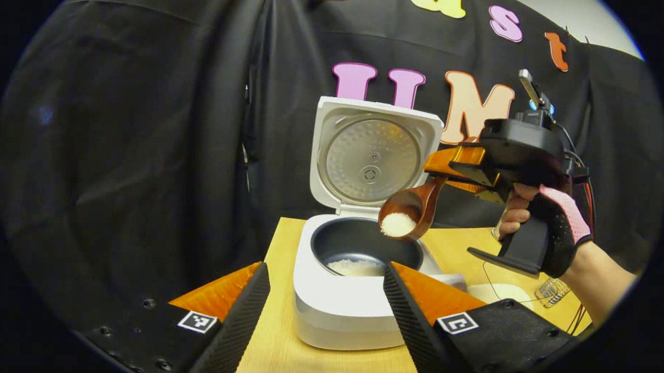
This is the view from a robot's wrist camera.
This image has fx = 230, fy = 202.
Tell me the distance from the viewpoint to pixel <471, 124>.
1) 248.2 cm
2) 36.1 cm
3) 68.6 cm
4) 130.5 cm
3) 68.6 cm
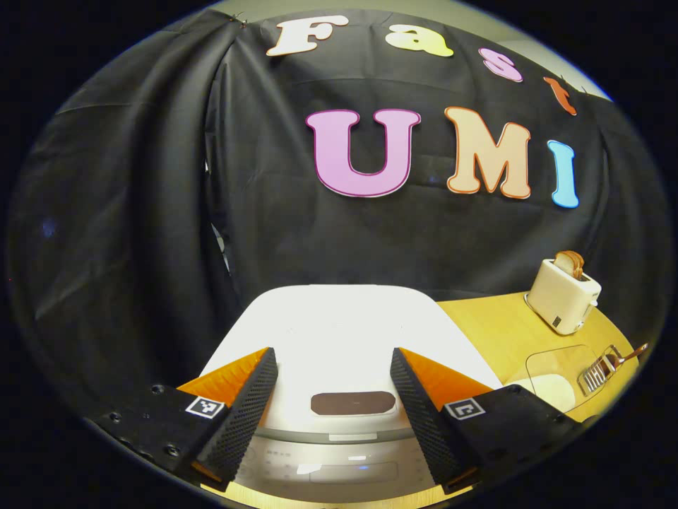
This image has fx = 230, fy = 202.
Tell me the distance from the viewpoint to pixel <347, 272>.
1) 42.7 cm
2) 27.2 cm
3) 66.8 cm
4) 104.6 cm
3) 66.8 cm
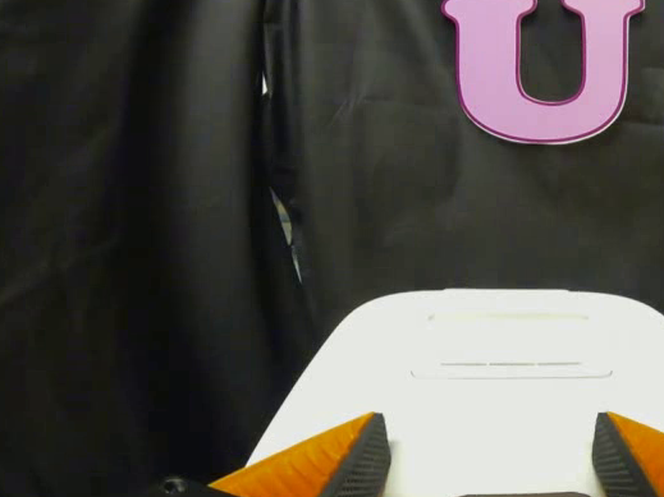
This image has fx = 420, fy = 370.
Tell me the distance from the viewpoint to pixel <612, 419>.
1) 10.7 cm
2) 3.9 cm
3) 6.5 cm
1) 10.7 cm
